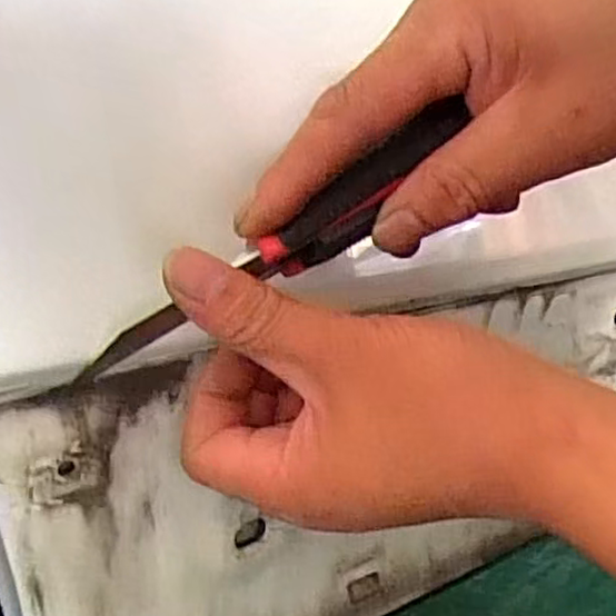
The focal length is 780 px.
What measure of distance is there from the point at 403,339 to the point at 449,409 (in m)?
0.027

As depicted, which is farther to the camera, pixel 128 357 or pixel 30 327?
pixel 30 327

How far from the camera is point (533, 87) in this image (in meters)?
0.237

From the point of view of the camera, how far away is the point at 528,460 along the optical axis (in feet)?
0.739

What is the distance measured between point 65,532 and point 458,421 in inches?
6.01

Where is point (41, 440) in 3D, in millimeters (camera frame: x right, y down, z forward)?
(-94, 47, 277)

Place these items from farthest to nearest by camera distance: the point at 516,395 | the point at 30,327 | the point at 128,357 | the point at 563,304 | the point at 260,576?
the point at 563,304, the point at 260,576, the point at 30,327, the point at 128,357, the point at 516,395

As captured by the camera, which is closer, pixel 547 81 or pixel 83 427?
pixel 547 81

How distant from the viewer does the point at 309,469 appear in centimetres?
24.7

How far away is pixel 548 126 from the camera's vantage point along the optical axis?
23.8cm

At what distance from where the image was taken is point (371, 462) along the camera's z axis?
238mm

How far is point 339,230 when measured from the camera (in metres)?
0.270

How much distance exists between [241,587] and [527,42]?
0.258m

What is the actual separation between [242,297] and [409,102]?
0.081 metres

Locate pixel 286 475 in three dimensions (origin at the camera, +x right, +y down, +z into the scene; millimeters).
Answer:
(-7, 55, 253)

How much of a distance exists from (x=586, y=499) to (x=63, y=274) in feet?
0.682

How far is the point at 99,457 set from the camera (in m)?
0.290

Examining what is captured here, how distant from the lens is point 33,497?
0.278 metres

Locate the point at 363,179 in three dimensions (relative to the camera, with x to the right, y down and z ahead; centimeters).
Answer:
(1.9, -4.3, 26.3)

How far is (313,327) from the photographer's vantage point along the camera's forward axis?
0.819 ft

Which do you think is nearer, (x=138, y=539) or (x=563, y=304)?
(x=138, y=539)

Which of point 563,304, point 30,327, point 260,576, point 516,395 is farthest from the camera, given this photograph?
point 563,304

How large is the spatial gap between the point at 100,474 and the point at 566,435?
16.9cm
